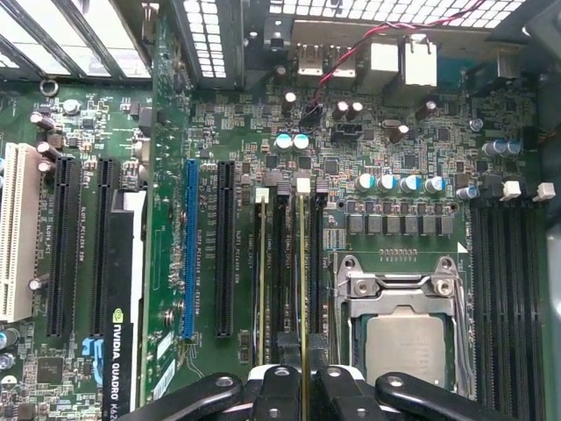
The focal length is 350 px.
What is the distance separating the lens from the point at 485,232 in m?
0.198

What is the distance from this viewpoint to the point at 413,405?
90mm

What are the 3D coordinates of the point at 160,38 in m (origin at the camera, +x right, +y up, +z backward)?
(-0.042, 0.063, -0.121)

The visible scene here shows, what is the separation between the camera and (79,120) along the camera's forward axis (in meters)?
0.185

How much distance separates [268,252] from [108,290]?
0.089 metres

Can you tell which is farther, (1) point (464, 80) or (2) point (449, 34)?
(1) point (464, 80)

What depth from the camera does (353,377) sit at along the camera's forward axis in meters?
0.106

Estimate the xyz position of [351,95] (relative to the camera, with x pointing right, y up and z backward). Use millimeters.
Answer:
(41, 69, -198)

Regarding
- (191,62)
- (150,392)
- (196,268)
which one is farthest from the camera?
(196,268)

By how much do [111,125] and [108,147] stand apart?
0.012 m

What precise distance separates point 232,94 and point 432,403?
17.0 centimetres

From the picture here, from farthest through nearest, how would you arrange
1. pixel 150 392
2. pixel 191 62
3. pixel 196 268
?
pixel 196 268 > pixel 191 62 > pixel 150 392

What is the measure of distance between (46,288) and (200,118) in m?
0.119

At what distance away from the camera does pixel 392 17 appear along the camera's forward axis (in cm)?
16.2

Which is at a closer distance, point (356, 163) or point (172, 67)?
point (172, 67)

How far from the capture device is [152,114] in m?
0.118

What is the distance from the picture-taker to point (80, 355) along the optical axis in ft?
0.575

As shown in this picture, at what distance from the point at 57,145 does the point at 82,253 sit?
0.192 ft

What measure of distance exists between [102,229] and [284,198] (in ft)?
0.306

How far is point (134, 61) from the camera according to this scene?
0.564 ft

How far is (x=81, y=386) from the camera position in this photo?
0.572 ft

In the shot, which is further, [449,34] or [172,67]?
[449,34]

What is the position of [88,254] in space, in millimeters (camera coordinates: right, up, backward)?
(-99, -20, -179)
